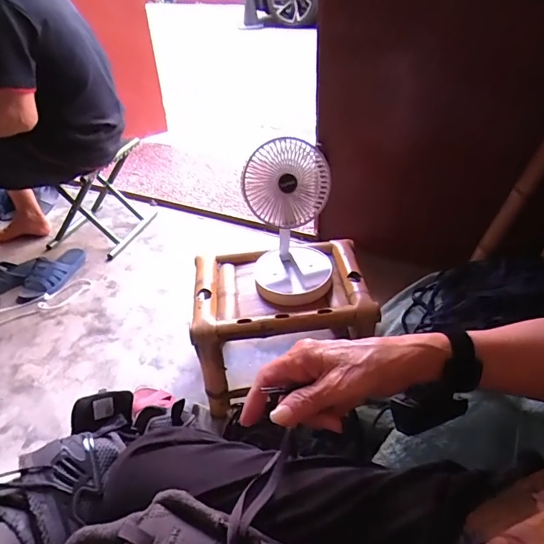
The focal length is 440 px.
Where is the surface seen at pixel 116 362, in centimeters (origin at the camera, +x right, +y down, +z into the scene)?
(-39.2, 22.7, 110.2)

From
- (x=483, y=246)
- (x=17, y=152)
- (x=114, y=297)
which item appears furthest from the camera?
(x=114, y=297)

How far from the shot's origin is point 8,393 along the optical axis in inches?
41.14

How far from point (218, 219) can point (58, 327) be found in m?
0.65

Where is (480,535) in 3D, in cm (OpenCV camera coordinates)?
(15.7, 19.9, 33.0)

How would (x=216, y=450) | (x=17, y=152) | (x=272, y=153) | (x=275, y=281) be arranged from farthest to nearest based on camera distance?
1. (x=17, y=152)
2. (x=275, y=281)
3. (x=272, y=153)
4. (x=216, y=450)

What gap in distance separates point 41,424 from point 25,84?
0.80m

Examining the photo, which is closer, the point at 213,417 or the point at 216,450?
the point at 216,450

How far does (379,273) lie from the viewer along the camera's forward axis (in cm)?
144.9

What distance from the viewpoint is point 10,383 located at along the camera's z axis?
1068 millimetres

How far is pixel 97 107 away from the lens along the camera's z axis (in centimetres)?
119.4

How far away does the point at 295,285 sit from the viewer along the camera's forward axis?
89.7 cm

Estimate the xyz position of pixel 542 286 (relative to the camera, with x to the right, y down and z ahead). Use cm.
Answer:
(42.7, 2.3, 69.1)

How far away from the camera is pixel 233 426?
93.1 cm

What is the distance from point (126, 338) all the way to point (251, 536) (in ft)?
3.10

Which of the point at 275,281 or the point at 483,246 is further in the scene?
the point at 483,246

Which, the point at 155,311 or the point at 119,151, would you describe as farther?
the point at 119,151

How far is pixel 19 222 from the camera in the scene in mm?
1537

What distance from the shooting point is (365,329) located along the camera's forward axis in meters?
0.85

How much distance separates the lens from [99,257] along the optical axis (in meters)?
1.46

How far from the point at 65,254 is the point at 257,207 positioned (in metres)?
0.95

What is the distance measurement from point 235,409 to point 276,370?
2.090 ft

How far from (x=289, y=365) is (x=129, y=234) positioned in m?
1.29
